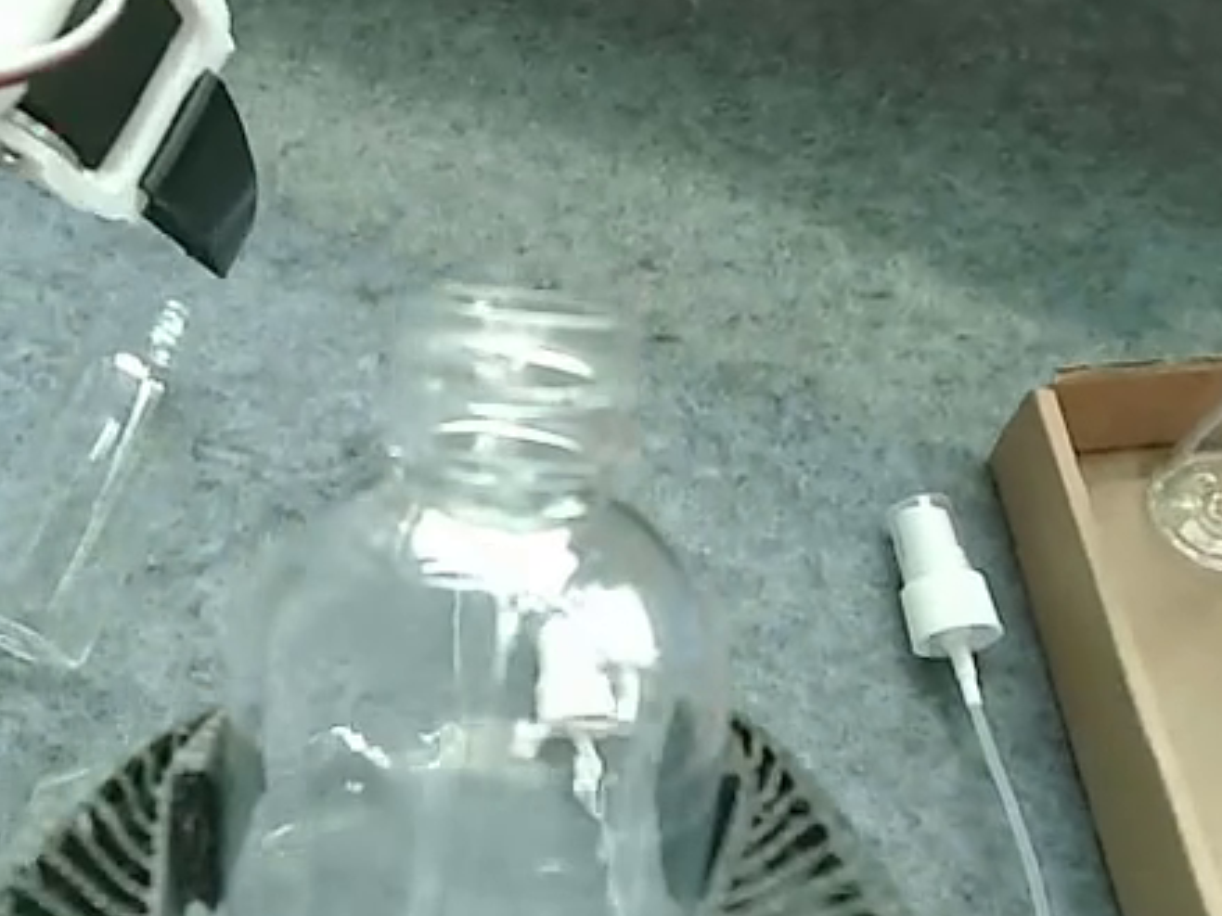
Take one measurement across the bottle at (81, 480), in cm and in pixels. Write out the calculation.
Physical span ~ 12.2 cm
Opposite edges: (1, 647), (168, 301)
Apparent span = sqrt((168 - 1)**2 + (647 - 301)**2) = 384 px
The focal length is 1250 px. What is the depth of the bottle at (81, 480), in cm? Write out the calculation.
Distance from the camera = focal length * physical span / apparent span = 1250 * 12.2 / 384 = 39.7 cm
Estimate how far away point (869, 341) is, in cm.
38.8
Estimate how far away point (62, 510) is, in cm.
37.9
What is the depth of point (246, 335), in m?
0.401
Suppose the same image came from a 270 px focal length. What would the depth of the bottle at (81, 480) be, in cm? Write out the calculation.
Distance from the camera = focal length * physical span / apparent span = 270 * 12.2 / 384 = 8.6 cm
